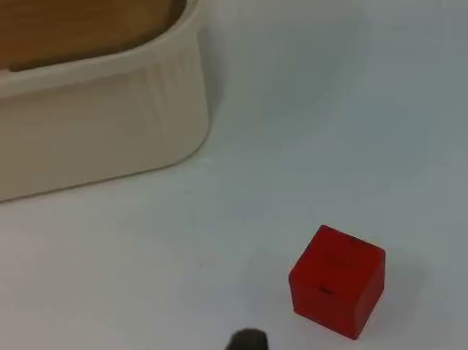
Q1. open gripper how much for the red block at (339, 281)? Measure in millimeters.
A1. 65

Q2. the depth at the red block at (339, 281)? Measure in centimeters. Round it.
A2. 40

